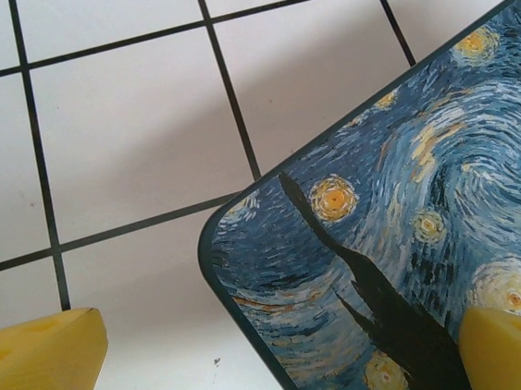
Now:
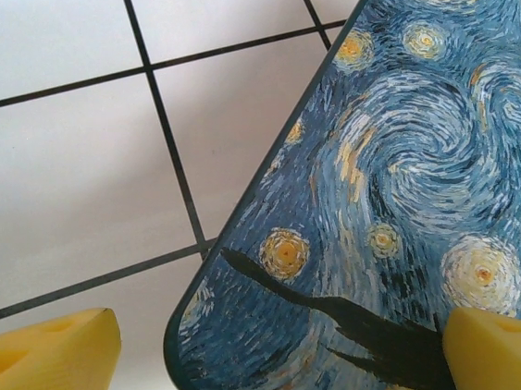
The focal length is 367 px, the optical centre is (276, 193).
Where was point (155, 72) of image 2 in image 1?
[216, 26]
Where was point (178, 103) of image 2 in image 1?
[237, 55]
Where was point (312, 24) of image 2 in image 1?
out of view
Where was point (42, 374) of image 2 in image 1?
on the gripper
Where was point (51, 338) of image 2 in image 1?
on the gripper
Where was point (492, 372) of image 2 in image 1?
on the gripper
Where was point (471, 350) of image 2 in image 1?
on the gripper
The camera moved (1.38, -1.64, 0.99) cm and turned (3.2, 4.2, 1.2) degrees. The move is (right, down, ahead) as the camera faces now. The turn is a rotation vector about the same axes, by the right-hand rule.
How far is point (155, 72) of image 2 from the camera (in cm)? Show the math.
In image 1: (216, 26)
Lens distortion: small
With the camera's turn undone = (216, 26) rotated by (-3.2, -4.2, -1.2) degrees = (186, 49)
Shift in x = 186 - 155 = 31 px
Pixels from centre = 186 - 276 = -90 px
Depth = (focal length * move right - pixels from centre * move ahead) / shift = (367 * 1.38 - (-90) * 0.99) / 31 = (506.46 - (-89.1)) / 31 = 595.56 / 31 = 19.2 cm
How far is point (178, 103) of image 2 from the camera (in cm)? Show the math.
In image 1: (237, 55)
Lens distortion: small
With the camera's turn undone = (237, 55) rotated by (-3.2, -4.2, -1.2) degrees = (208, 78)
Shift in x = 208 - 178 = 30 px
Pixels from centre = 208 - 276 = -68 px
Depth = (focal length * move right - pixels from centre * move ahead) / shift = (367 * 1.38 - (-68) * 0.99) / 30 = (506.46 - (-67.32)) / 30 = 573.78 / 30 = 19.1 cm
